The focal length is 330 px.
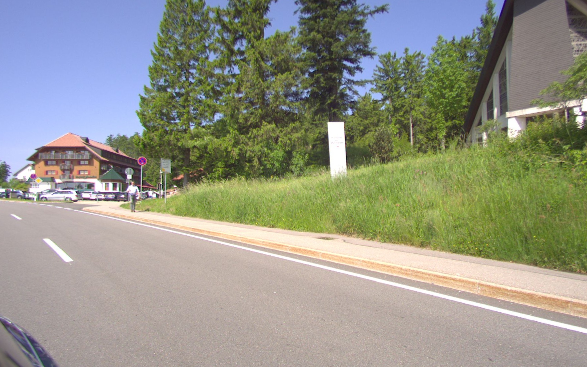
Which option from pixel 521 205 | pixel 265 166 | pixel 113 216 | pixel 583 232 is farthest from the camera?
pixel 265 166

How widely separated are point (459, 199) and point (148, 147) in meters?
25.5

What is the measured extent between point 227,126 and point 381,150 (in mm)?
12228

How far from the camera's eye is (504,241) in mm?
6600

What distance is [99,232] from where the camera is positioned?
442 inches

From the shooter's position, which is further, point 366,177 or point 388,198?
point 366,177

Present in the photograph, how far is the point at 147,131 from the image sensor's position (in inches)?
1063

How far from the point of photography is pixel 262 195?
13.5m

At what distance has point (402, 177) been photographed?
10.2 metres

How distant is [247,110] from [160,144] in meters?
9.26

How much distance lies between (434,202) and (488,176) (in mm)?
1455

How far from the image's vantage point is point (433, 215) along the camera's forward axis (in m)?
7.81

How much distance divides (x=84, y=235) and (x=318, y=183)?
26.5ft

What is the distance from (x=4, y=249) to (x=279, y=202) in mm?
8088

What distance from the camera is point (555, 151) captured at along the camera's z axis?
26.3 feet

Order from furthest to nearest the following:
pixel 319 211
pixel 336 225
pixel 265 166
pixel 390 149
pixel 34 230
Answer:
pixel 265 166 > pixel 390 149 > pixel 34 230 > pixel 319 211 > pixel 336 225

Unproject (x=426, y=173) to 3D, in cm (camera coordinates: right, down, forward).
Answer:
(406, -29, 1018)

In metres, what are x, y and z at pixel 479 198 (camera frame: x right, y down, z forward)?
(4.25, 0.33, 7.62)

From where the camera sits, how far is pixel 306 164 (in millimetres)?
26270

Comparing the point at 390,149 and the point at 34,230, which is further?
the point at 390,149

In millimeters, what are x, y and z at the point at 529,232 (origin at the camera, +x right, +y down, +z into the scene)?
(4536, 920, 6439)

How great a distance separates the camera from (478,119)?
2973 cm

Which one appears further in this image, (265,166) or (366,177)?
(265,166)
